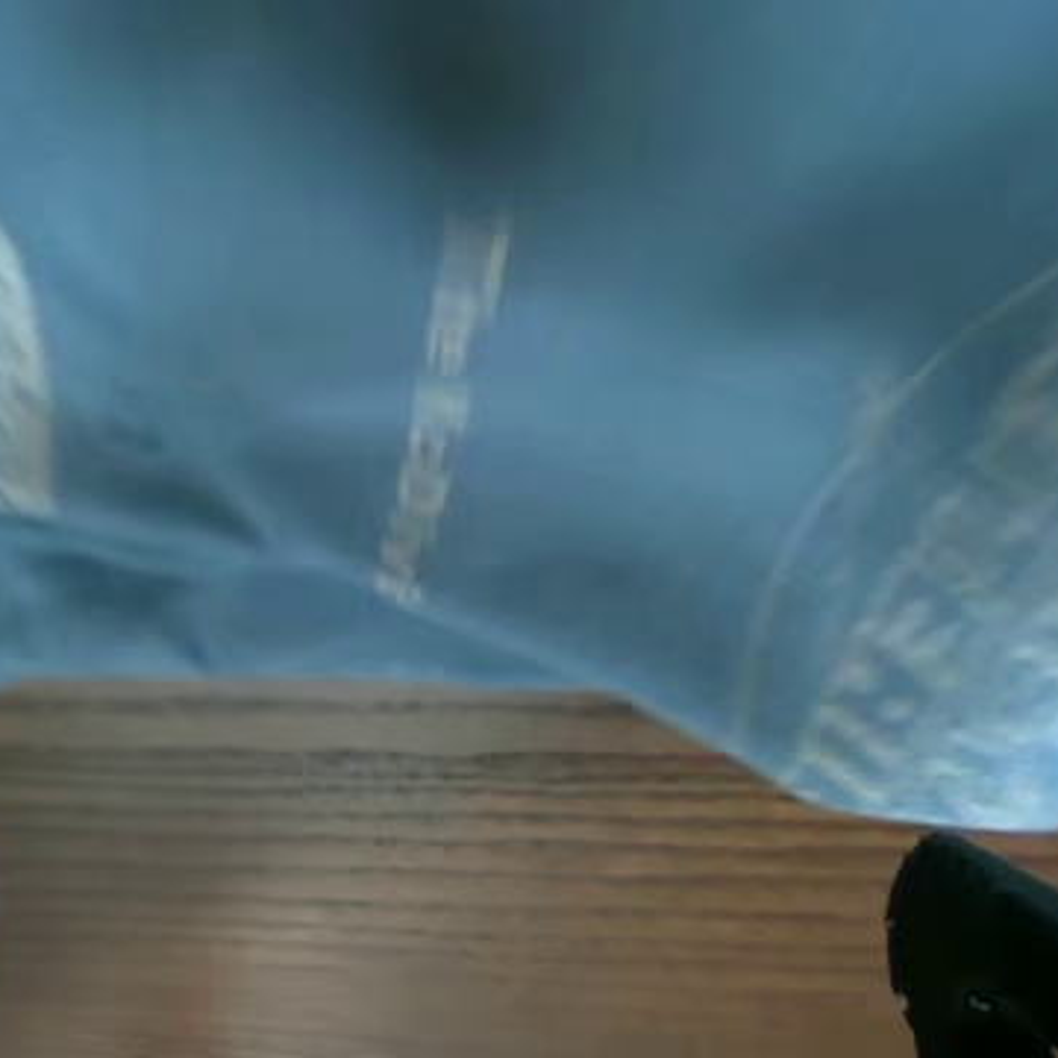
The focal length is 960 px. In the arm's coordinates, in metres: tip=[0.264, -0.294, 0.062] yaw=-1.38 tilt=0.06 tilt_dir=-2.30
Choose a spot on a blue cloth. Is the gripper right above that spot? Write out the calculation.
Blue cloth: at (742, 362)
Going straight down, the gripper lands at: (429, 542)
Error right in the image ≈ 0.045 m
Error up in the image ≈ 0.031 m
Image right, in the arm's axes = (cos(yaw), sin(yaw)) = (cos(-1.38), sin(-1.38)) = (0.190, -0.982)
Image up, in the arm's axes = (-sin(yaw), cos(yaw)) = (0.982, 0.190)
Move = error right * image right + error up * image up = 0.045 * (0.190, -0.982) + 0.031 * (0.982, 0.190) = (0.039, -0.038) m
Goal = tip + move = (0.264, -0.294) + (0.039, -0.038) = (0.303, -0.332) m
Distance to move = sqrt(0.039^2 + (-0.038)^2) = 0.054 m
Lined up (within 0.02 m)? 0.054 >= 0.02, so no
